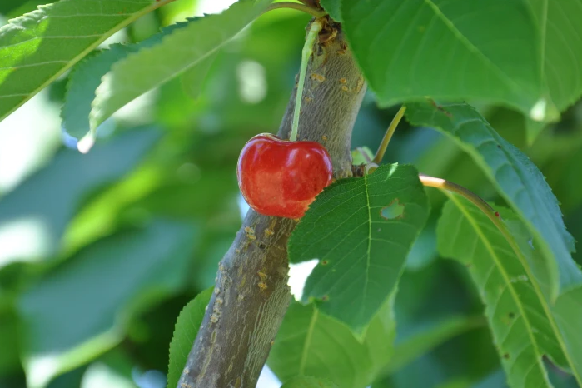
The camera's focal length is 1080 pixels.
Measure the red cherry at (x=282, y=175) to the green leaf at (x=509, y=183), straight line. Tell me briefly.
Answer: ~6.0 cm
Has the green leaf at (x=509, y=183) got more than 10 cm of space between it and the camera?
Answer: yep
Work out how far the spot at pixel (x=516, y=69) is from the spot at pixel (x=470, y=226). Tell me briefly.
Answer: Just about 10.9 cm.
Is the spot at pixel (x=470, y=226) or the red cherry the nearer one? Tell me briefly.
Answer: The closer one is the red cherry.
